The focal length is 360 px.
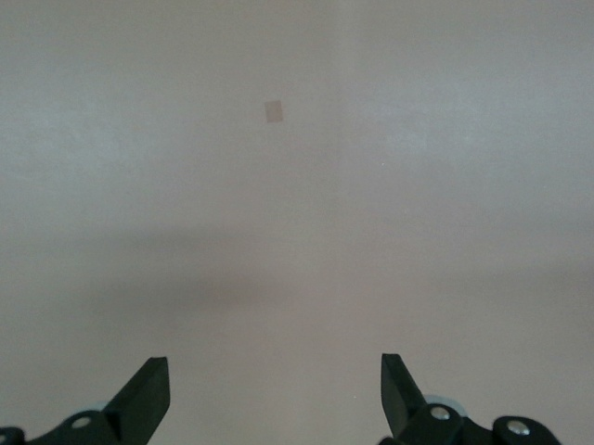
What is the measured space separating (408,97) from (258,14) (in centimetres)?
24.1

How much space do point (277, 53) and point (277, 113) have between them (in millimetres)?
82

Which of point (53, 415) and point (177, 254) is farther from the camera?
point (53, 415)

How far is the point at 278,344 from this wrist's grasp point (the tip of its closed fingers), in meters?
0.437

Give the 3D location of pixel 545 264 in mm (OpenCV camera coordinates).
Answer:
(381, 59, 553)

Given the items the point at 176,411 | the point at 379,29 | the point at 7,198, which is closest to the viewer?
the point at 379,29

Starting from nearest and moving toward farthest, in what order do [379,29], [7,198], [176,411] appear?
[379,29] < [7,198] < [176,411]

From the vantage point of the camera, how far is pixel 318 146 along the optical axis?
52.6 cm

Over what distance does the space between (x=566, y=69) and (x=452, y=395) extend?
0.526 m

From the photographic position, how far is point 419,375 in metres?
0.589

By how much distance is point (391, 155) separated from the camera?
527 millimetres

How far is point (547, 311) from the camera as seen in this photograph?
0.567m

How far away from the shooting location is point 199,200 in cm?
54.2

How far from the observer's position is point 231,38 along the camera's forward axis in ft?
1.646

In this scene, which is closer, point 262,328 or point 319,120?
point 319,120

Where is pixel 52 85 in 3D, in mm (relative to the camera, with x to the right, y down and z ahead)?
(-358, -204, 515)

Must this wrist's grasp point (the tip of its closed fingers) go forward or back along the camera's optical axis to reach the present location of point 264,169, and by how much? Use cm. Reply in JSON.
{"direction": "forward", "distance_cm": 36.8}

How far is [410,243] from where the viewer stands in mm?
550

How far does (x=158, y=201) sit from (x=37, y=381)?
1.235 ft

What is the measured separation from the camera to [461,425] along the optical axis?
99mm

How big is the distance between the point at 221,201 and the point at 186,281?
14.0 centimetres

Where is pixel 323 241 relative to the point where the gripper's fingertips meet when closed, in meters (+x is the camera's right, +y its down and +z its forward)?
(0.046, -0.039, 0.387)

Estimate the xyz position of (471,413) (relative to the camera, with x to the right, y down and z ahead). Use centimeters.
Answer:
(29.0, 31.4, 60.0)

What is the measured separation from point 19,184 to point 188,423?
47.0 cm

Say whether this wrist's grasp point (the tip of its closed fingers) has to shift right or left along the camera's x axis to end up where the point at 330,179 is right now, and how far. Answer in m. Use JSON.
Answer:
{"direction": "right", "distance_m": 0.056}

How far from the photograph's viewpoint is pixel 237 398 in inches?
23.60

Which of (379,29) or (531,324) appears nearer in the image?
(379,29)
